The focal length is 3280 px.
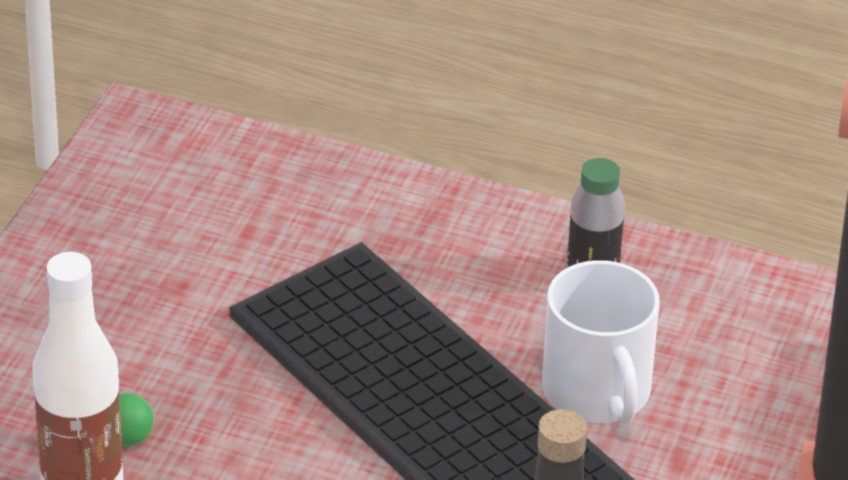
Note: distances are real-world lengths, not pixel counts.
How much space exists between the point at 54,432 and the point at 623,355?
1.395 feet

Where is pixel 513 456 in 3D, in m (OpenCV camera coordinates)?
(0.066, 0.161, 2.438)

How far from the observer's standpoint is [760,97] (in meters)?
4.052

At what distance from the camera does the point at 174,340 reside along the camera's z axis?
100.34 inches

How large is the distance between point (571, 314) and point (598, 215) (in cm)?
8.5

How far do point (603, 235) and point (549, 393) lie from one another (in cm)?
14.2

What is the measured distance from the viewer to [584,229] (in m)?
2.562

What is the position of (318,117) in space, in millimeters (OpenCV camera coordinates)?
(-128, -149, 4001)

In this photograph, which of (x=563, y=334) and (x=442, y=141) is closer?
(x=563, y=334)

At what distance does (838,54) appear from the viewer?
4.122m

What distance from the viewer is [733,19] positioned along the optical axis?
417.1 centimetres

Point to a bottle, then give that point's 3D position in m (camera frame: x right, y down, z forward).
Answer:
[596, 214], at (0.134, -0.020, 2.550)

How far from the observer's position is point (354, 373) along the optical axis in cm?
250.5

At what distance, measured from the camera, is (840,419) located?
2074 millimetres

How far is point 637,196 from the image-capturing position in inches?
153.69

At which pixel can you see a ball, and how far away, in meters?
(134, 419), 2.434 meters

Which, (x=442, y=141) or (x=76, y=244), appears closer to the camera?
(x=76, y=244)

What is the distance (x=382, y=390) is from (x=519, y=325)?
143mm

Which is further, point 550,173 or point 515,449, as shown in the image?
point 550,173
